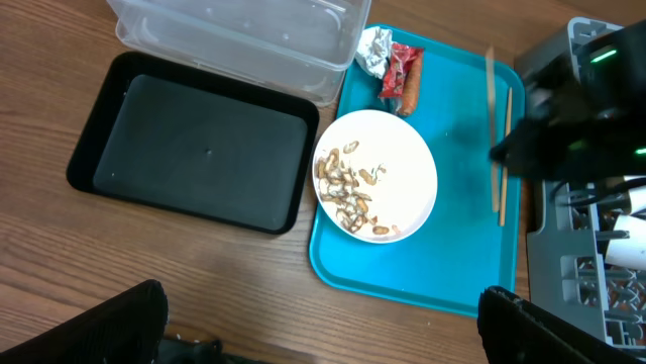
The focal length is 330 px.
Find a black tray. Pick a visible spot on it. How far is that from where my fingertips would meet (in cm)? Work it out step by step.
Where the fingertips would meet: at (320, 299), depth ≈ 9.5 cm
Black tray: at (196, 142), depth ≈ 44.1 cm
Ahead = object depth - fingertip depth = 44.1 - 9.5 = 34.6 cm
Right of the fingertips ≈ -17.1 cm
Down from the fingertips ≈ -8.9 cm
Distance = √(ahead² + right² + down²) = √(34.6² + (-17.1)² + (-8.9)²) = 39.6 cm
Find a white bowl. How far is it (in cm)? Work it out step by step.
Position in the image: (391, 147)
Opposite edges: (374, 110), (374, 242)
Apparent size = 242 - 110 = 132 px
Real size ≈ 18.4 cm
Depth = focal length × real size / apparent size = 330 × 18.4 / 132 = 46.0 cm
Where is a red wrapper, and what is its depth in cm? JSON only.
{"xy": [405, 54], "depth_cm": 50.2}
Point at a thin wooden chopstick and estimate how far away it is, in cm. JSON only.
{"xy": [510, 95], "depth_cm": 55.5}
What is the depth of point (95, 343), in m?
0.07
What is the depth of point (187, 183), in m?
0.43
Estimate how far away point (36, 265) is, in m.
0.38
